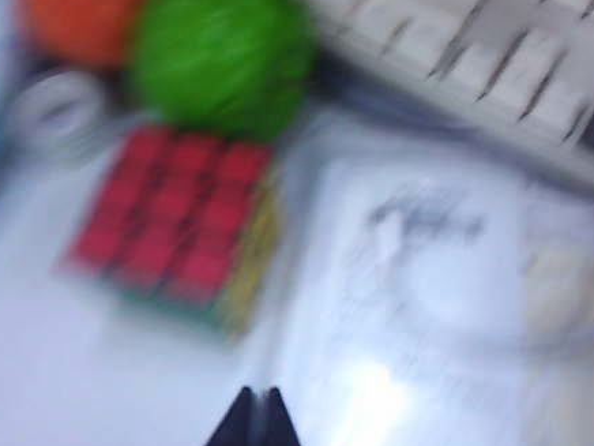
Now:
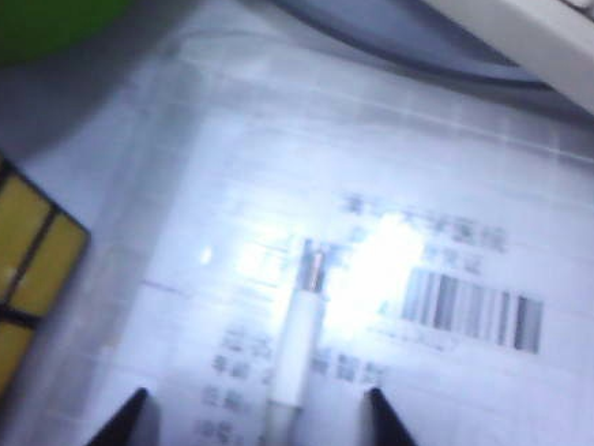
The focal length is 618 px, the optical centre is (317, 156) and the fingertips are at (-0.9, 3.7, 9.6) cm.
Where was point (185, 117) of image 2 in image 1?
[317, 172]
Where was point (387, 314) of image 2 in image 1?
[421, 227]
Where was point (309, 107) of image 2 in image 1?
[374, 160]
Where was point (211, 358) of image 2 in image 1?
[347, 252]
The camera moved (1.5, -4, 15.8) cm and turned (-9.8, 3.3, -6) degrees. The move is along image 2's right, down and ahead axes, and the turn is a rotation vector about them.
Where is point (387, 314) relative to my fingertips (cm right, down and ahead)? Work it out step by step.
Match in image 1: (421, 227)
Lens distortion: small
Without the rotation = (421, 227) rotated by (9.8, -3.3, 6) degrees = (382, 129)
Shift in y = 129 − 314 = -185 px
Pixels from centre = 129 − 156 = -27 px
Depth = (focal length × move down − pixels from centre × move ahead) ÷ shift = (618 × (-4) − (-27) × 15.8) ÷ (-185) = (-2472 − (-426.6)) ÷ (-185) = -2045.4 ÷ (-185) = 11.1 cm
Right of the camera = (x − centre x) × depth ÷ focal length = (387 − 317) × 11.1 ÷ 618 = 1.3 cm
Down from the camera = (y − centre y) × depth ÷ focal length = (314 − 156) × 11.1 ÷ 618 = 2.8 cm
Offset = (right, down, depth) − fingertips = (1.3, 2.8, 11.1) − (-0.9, 3.7, 9.6) = (2.2, -0.9, 1.5) cm
Between the fingers? no
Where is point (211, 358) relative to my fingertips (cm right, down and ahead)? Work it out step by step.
Match in image 1: (347, 252)
Lens distortion: small
Without the rotation = (347, 252) rotated by (9.8, -3.3, 6) degrees = (307, 146)
Shift in y = 146 − 358 = -212 px
Pixels from centre = 146 − 156 = -10 px
Depth = (focal length × move down − pixels from centre × move ahead) ÷ shift = (618 × (-4) − (-10) × 15.8) ÷ (-212) = (-2472 − (-158)) ÷ (-212) = -2314 ÷ (-212) = 10.9 cm
Right of the camera = (x − centre x) × depth ÷ focal length = (211 − 317) × 10.9 ÷ 618 = -1.9 cm
Down from the camera = (y − centre y) × depth ÷ focal length = (358 − 156) × 10.9 ÷ 618 = 3.6 cm
Offset = (right, down, depth) − fingertips = (-1.9, 3.6, 10.9) − (-0.9, 3.7, 9.6) = (-1.0, -0.1, 1.3) cm
Between the fingers? maybe
